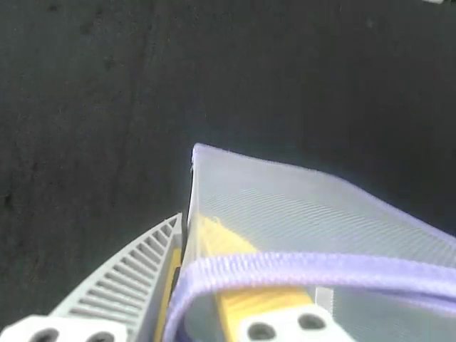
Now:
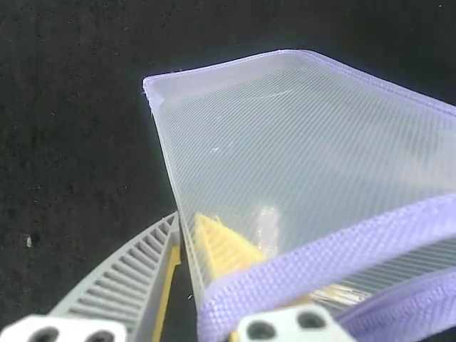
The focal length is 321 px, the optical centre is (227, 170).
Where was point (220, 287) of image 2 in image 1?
moved
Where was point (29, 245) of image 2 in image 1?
hidden
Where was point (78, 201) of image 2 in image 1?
hidden
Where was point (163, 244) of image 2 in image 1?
on the gripper
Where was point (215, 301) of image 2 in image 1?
moved
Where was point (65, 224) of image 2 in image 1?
hidden
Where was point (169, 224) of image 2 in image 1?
on the gripper
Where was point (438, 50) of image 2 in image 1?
out of view
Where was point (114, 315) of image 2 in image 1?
on the gripper
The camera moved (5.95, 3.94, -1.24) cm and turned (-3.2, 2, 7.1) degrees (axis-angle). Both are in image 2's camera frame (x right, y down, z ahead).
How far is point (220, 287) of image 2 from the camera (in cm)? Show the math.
Match in image 1: it moved, so can't triangulate
Estimated depth ≈ 8.7 cm
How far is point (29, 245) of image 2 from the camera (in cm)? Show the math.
Match in image 1: hidden, so can't triangulate
Estimated depth ≈ 31.0 cm
